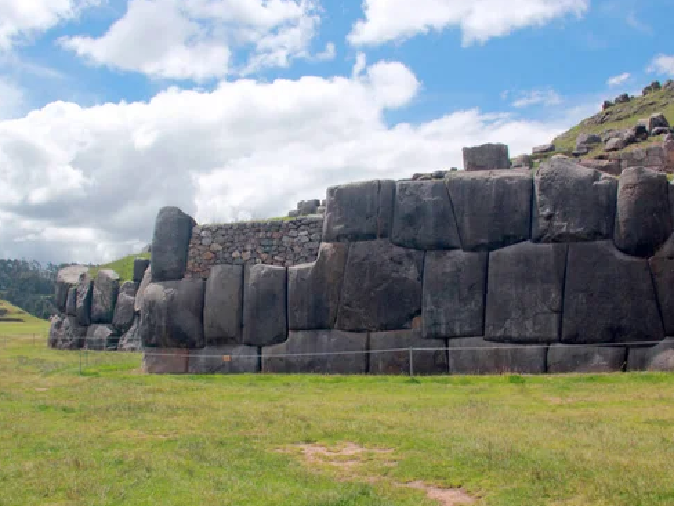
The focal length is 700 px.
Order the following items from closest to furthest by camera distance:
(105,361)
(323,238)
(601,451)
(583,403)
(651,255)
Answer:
1. (601,451)
2. (583,403)
3. (651,255)
4. (323,238)
5. (105,361)

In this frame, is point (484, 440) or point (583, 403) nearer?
point (484, 440)

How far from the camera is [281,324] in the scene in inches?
733

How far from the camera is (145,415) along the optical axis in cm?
1214

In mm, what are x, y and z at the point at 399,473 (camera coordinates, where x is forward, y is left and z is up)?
(7689, -696, -2442)

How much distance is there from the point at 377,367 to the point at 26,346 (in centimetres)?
2689

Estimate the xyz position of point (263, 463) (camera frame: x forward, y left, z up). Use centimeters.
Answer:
(834, 89, -254)

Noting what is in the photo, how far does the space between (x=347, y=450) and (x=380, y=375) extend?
7.93 meters

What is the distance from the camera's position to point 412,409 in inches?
466

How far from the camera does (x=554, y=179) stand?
638 inches

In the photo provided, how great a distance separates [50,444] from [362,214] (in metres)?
10.1

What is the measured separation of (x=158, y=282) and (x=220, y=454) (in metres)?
12.2

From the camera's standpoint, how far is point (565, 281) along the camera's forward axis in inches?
629

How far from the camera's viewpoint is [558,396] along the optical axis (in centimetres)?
1271

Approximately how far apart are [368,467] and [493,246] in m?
9.75

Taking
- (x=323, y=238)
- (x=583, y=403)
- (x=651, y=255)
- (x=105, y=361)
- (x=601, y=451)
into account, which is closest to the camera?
(x=601, y=451)

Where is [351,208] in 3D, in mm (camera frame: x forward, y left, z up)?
(18038, -374, 1161)

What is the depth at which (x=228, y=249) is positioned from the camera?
65.1ft

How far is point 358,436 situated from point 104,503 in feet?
12.4

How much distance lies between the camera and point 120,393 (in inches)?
595

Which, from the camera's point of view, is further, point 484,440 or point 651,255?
point 651,255

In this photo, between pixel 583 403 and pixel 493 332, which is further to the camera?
pixel 493 332

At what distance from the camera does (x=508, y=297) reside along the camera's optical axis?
53.5 ft
